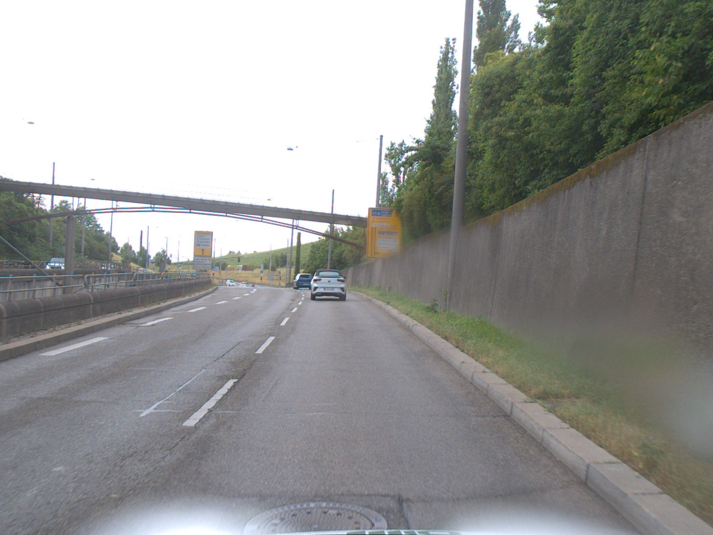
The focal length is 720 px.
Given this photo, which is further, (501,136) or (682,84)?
(501,136)

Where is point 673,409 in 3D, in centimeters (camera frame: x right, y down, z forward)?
(288, 122, 650)

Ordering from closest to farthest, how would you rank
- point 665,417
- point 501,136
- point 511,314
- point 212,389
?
point 665,417
point 212,389
point 511,314
point 501,136

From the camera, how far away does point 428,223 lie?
3626cm

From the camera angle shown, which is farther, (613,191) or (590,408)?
(613,191)

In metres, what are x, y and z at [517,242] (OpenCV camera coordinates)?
(3.26, -0.49, 14.50)

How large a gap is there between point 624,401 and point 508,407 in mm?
1336

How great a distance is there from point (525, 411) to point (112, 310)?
14.6 metres

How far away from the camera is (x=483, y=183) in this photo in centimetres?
2503

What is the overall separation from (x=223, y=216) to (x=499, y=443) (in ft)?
218

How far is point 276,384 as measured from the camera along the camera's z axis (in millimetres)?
9493

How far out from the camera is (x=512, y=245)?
49.0 ft

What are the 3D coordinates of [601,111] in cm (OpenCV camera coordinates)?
(485, -294, 1415)

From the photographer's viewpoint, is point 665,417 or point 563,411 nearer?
point 665,417

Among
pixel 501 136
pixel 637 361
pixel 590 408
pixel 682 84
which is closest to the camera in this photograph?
pixel 590 408

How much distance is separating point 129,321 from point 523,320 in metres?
10.8

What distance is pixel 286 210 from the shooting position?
6865 cm

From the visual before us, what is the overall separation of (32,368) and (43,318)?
3.95 meters

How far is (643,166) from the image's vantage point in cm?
876

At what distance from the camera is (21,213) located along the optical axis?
73.0 meters

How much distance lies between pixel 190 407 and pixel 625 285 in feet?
17.6

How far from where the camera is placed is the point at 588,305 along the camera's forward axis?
395 inches

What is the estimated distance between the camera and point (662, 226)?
7980mm
